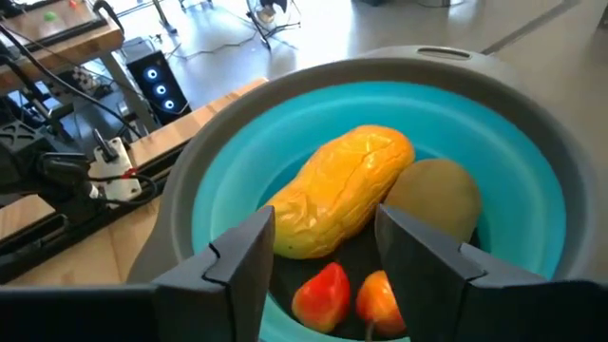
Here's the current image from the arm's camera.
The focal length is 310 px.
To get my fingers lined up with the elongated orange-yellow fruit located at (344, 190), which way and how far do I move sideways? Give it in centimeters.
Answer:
right 1.4 cm
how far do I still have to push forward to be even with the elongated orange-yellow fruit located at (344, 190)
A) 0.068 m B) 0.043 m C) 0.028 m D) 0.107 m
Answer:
A
